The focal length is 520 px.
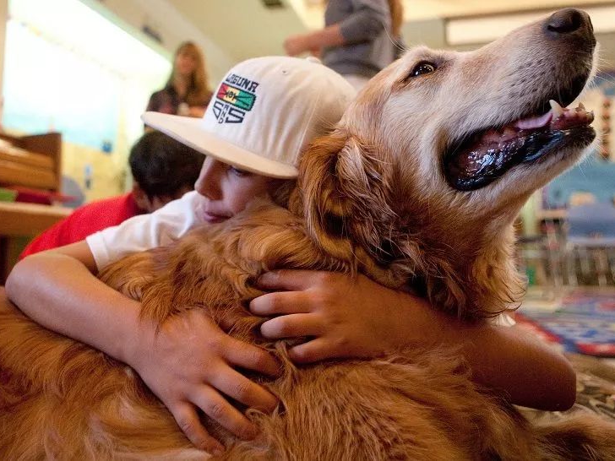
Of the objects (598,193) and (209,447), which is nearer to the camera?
(209,447)

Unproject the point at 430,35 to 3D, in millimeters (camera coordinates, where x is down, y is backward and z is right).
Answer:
(-2376, -6382, 1498)

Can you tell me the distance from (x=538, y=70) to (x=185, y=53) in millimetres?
3112

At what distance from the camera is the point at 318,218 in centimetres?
80

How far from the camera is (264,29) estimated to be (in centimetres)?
627

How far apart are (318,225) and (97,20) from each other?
13.6ft

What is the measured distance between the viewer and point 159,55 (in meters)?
5.12

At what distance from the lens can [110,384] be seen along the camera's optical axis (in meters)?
0.74

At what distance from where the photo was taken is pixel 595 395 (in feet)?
4.28

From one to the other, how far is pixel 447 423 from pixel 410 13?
5.93m

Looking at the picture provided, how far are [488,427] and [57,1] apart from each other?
13.6 feet

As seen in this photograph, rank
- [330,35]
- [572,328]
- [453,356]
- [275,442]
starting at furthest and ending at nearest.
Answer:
[572,328]
[330,35]
[453,356]
[275,442]

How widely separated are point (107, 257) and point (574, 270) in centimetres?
774

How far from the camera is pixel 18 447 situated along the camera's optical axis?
2.27 ft

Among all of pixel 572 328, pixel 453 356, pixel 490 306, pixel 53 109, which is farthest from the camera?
pixel 53 109

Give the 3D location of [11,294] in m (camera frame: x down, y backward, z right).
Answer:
(0.11, -0.88, -0.51)

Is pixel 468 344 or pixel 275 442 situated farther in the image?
pixel 468 344

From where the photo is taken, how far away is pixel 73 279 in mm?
851

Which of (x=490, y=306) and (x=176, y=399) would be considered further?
(x=490, y=306)

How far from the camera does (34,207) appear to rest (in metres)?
2.12

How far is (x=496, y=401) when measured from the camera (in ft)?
2.64

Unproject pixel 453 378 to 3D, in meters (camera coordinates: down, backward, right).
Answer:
(0.21, -0.73, 0.20)

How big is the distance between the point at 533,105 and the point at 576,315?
3807mm
